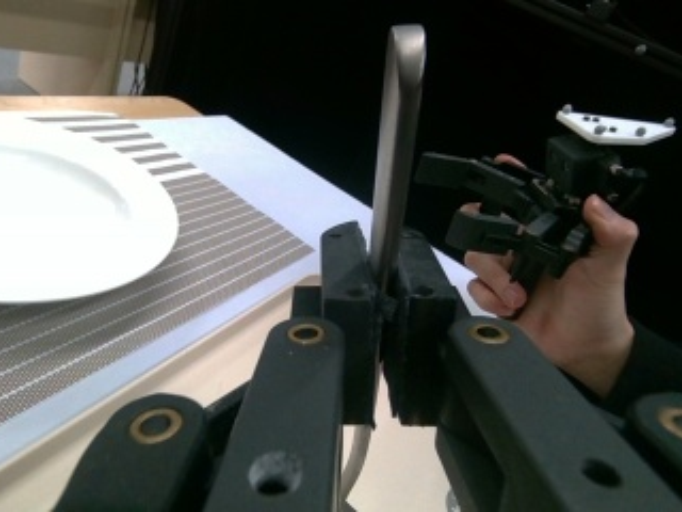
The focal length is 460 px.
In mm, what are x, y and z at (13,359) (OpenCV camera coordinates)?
(-171, 54, 233)

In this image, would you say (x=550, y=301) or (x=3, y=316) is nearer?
(x=3, y=316)

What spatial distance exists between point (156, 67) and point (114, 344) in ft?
4.906

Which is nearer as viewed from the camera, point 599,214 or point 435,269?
point 435,269

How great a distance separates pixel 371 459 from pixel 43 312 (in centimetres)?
21.5

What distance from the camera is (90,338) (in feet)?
0.868

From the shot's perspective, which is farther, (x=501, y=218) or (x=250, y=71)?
(x=250, y=71)

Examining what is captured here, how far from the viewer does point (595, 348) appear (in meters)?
0.346

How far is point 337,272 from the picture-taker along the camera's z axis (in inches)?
3.62

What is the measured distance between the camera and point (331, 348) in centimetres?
7.2

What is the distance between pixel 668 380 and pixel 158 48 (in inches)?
63.39

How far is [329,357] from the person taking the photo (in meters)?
0.070

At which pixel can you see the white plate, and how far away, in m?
[1, 203], 0.312 m

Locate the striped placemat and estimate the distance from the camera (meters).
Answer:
(30, 344), 0.244 meters

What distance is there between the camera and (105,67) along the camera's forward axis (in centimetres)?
178.7

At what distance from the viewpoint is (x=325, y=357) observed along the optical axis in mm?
70

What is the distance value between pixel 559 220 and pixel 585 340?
3.90 inches

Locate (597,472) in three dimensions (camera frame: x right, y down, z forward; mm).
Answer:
(28, 24, 52)

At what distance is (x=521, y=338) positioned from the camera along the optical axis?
0.243ft
